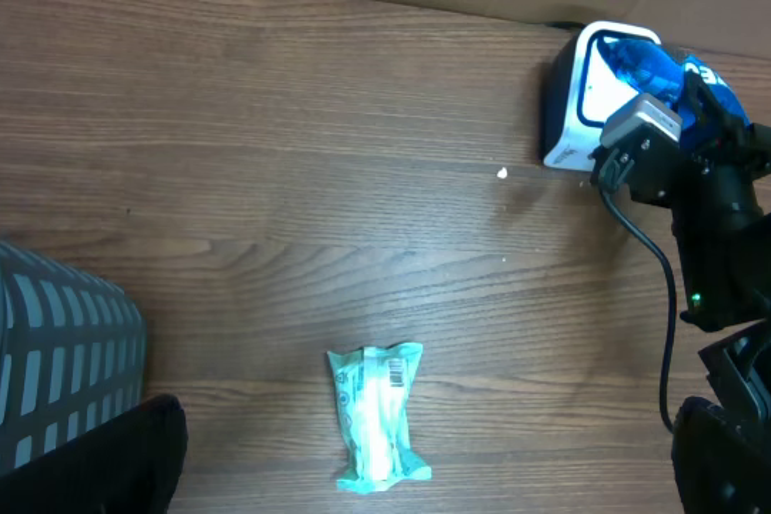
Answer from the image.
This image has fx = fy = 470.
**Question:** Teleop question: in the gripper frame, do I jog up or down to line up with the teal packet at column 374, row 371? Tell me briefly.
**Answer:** Move the gripper down.

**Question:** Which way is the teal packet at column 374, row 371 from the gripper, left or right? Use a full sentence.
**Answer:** To grasp the teal packet at column 374, row 371, the jaws have to slide left.

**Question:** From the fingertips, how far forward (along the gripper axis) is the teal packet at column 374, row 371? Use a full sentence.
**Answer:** To be level with the teal packet at column 374, row 371, the gripper must still advance 0.25 metres.

